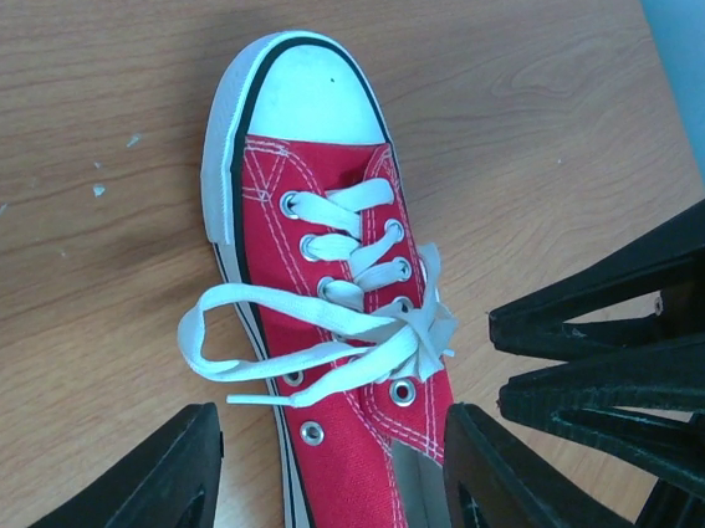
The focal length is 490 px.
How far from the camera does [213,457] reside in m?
0.091

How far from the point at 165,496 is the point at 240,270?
112 mm

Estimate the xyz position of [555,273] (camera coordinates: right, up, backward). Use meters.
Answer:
(0.139, -0.007, -0.341)

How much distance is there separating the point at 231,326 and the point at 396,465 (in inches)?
3.28

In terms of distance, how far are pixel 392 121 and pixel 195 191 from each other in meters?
0.124

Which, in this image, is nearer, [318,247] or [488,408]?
[318,247]

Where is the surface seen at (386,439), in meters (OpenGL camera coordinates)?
(0.012, -0.063, -0.177)

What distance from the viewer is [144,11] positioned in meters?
0.193

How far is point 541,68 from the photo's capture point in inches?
14.81

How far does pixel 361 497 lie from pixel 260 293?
0.075m

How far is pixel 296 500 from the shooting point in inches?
7.08

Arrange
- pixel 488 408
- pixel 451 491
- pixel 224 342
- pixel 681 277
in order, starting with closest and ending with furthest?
1. pixel 451 491
2. pixel 681 277
3. pixel 224 342
4. pixel 488 408

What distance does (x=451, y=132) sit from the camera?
29.9 cm

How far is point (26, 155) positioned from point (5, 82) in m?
0.026

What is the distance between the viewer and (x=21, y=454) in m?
0.146

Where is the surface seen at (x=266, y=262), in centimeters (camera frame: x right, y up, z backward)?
(-3.0, 0.0, -16.7)

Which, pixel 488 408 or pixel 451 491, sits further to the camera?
pixel 488 408

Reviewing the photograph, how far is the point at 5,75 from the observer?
159mm

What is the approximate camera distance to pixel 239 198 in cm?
16.9

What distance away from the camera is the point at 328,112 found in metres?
0.184

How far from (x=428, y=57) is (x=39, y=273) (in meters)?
0.244

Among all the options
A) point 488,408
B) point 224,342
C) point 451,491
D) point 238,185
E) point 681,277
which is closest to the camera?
point 451,491
